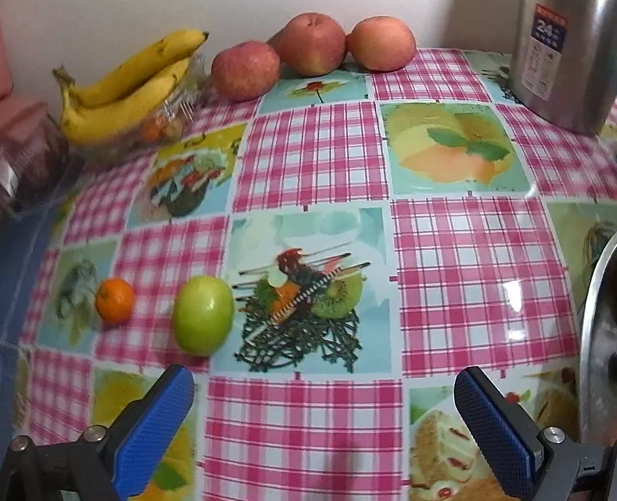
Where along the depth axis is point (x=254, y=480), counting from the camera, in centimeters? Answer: approx. 14.9 cm
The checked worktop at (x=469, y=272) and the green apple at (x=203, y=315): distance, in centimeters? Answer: approx. 16.5 cm
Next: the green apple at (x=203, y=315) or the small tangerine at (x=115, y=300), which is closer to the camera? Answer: the green apple
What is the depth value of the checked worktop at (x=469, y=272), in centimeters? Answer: approx. 18.1 cm
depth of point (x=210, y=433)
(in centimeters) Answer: approx. 16.9 cm
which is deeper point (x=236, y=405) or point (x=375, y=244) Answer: point (x=375, y=244)
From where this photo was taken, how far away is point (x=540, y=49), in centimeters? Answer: approx. 18.5 cm
